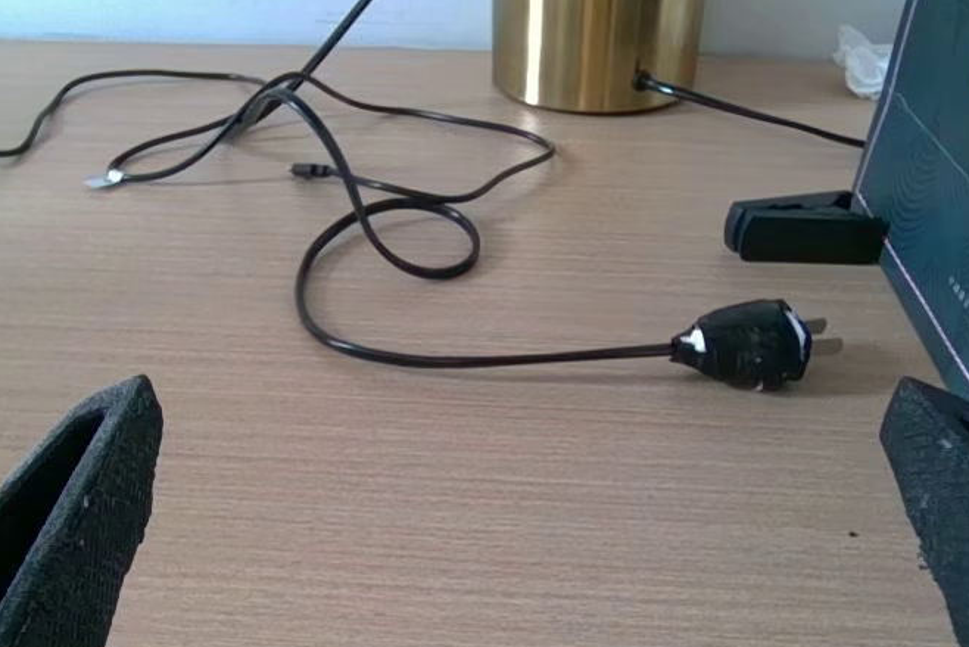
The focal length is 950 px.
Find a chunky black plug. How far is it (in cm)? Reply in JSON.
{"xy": [748, 347], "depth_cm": 30.2}
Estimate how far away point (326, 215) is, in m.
0.42
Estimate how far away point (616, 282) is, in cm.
37.1
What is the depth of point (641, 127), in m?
0.49
